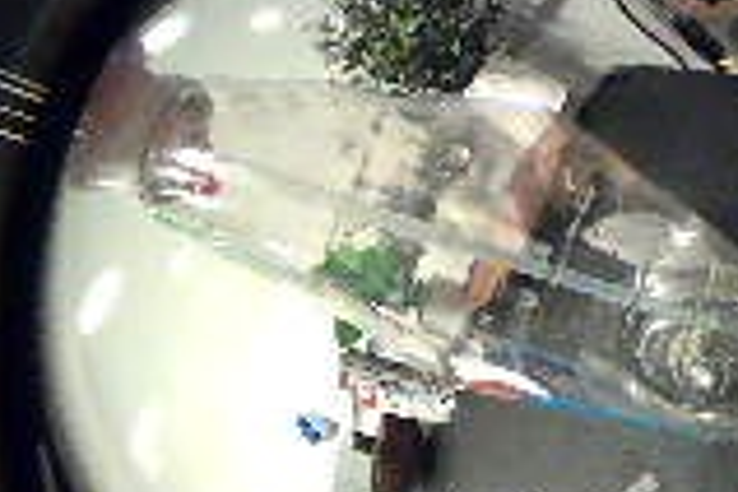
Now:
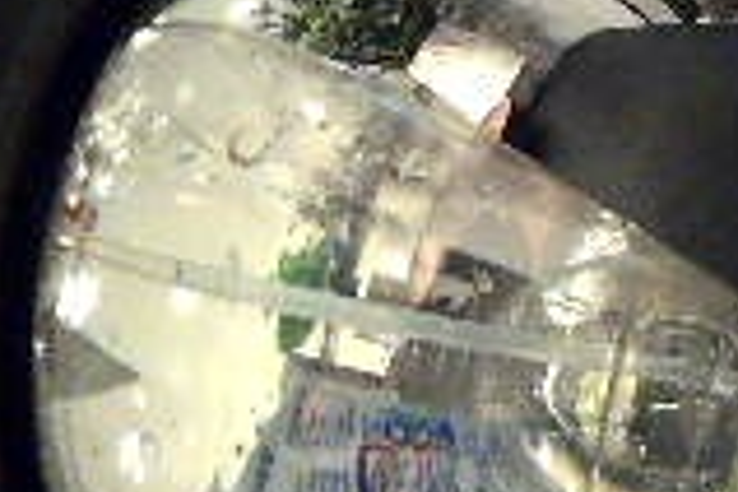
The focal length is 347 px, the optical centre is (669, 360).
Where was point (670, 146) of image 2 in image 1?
[706, 178]
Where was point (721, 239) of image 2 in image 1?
out of view
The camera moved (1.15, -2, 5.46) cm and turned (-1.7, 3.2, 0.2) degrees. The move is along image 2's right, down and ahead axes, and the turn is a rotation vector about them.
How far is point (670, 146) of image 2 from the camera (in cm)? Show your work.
Match in image 1: (706, 178)
Lens distortion: too large to triangulate
Estimated depth ≈ 15.7 cm
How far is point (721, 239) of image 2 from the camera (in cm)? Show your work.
Match in image 1: out of view, so can't triangulate
Estimated depth ≈ 12.4 cm
